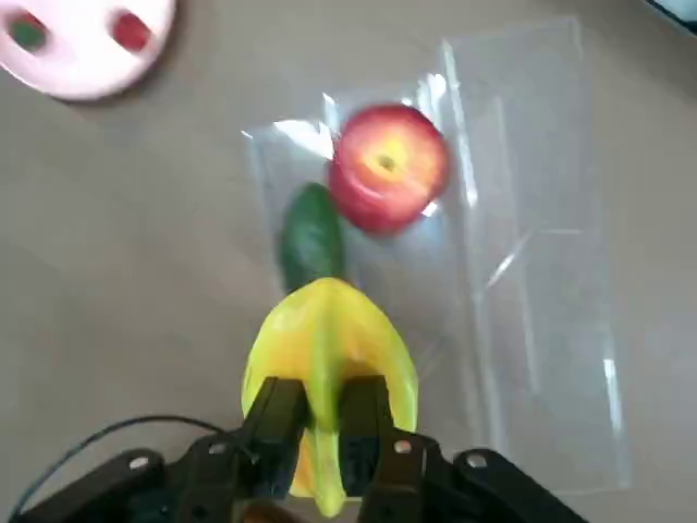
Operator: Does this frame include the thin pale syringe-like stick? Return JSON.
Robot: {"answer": false}
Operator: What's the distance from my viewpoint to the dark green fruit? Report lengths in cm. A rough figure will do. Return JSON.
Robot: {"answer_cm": 33}
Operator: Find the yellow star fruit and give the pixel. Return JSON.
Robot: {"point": [328, 349]}
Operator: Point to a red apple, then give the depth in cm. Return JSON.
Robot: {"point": [389, 166], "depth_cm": 24}
